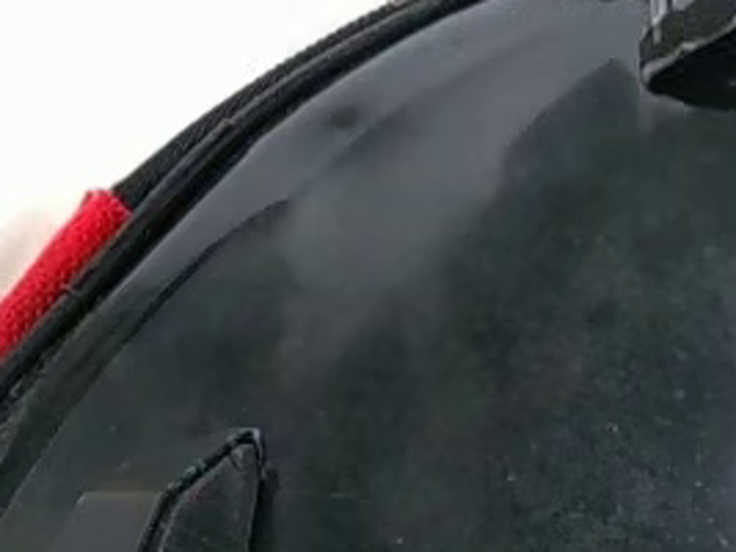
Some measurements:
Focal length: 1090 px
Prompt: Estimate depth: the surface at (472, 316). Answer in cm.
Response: 11.4 cm

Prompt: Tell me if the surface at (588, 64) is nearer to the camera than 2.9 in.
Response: no

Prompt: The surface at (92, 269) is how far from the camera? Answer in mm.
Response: 118 mm

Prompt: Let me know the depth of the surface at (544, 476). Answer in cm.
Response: 10.2 cm

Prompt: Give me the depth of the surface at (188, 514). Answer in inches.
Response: 3.2 in

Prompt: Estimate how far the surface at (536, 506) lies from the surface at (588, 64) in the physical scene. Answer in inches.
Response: 2.3 in

